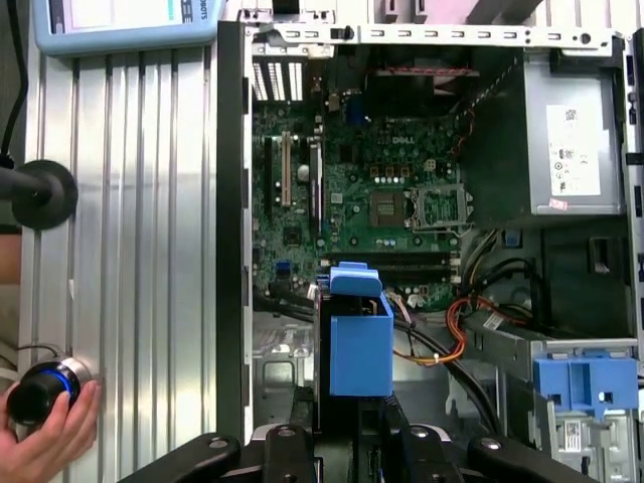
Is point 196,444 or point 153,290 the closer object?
point 196,444

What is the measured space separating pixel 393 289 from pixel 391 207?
3.75 inches

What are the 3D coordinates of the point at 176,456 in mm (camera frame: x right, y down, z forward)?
(-36, 52, 97)

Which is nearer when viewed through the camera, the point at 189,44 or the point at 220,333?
the point at 220,333

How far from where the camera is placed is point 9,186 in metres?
0.408

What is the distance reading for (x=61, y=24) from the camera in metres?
0.459

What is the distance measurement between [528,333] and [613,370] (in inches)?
3.13

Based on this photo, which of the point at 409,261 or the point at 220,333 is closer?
the point at 220,333

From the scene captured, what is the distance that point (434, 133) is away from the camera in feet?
1.563

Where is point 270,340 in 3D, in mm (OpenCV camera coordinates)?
(-48, 87, 369)

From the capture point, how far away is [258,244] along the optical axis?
459 millimetres

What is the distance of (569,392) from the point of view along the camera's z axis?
312 millimetres

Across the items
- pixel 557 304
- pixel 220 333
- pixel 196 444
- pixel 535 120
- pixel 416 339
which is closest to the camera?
pixel 196 444

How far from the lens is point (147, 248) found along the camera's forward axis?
0.473 metres

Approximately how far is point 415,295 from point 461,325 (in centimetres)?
6.0

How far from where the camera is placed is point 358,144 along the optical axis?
0.473m

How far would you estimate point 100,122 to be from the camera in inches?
18.87

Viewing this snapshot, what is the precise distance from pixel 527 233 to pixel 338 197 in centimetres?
23.5

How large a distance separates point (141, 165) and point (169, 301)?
0.548 ft

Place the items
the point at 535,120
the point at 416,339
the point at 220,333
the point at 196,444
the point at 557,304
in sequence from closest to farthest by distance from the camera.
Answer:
the point at 196,444 → the point at 220,333 → the point at 535,120 → the point at 416,339 → the point at 557,304

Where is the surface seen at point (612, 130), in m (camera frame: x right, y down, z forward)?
(0.249, -0.099, 0.337)

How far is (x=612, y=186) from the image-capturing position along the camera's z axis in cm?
33.3

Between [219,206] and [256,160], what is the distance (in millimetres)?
175
